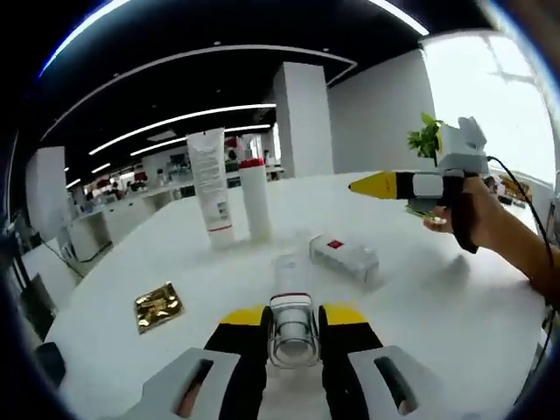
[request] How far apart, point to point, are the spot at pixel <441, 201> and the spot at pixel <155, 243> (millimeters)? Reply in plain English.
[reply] The spot at pixel <441, 201> and the spot at pixel <155, 243> sit about 497 millimeters from each other.
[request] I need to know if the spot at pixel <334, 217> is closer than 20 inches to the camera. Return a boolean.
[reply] true
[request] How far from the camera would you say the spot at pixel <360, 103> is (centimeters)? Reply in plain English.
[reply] The range from the camera to the spot at pixel <360, 103> is 272.6 centimeters.
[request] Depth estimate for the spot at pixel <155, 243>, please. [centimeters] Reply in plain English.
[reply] Measured from the camera, the spot at pixel <155, 243> is 33.0 centimeters away.
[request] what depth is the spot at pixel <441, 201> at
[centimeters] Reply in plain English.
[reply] The spot at pixel <441, 201> appears at a camera distance of 14.9 centimeters.
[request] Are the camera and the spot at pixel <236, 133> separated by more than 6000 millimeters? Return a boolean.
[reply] false
